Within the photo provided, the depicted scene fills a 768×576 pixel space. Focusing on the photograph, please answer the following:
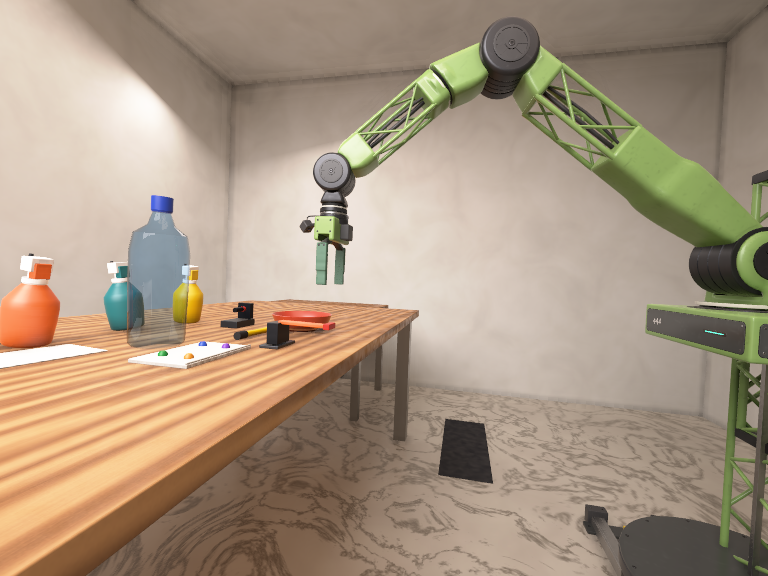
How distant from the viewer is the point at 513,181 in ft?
9.35

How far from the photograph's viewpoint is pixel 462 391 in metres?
2.96

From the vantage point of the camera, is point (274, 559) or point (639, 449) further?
point (639, 449)

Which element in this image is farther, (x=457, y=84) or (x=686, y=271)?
(x=686, y=271)

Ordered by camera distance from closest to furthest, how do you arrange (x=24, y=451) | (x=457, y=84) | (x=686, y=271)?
(x=24, y=451)
(x=457, y=84)
(x=686, y=271)

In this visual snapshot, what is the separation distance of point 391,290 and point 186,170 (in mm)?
1953

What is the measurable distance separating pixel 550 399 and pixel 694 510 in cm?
133.5

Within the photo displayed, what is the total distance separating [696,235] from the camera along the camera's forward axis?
0.78m

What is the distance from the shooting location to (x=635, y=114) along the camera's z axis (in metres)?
2.65

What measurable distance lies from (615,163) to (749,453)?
238.3 cm

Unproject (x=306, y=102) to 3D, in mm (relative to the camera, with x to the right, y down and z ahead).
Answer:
(-705, -1689, 3224)

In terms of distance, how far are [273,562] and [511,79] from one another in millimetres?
1512

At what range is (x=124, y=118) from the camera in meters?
2.35

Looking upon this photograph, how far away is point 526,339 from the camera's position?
9.345 ft

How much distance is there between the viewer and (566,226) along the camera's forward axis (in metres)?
2.77

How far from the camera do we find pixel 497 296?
289.1 cm

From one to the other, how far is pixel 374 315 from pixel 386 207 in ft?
5.33

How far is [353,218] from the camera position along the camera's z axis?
123.85 inches

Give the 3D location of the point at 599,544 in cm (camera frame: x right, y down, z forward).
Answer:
(77.0, 91.6, 126.5)

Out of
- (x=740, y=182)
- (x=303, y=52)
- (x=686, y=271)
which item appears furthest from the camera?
(x=303, y=52)

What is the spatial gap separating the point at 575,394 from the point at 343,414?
1819 millimetres

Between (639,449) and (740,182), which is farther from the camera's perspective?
(740,182)

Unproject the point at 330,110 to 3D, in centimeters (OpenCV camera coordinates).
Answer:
(-48.0, -159.1, 317.5)
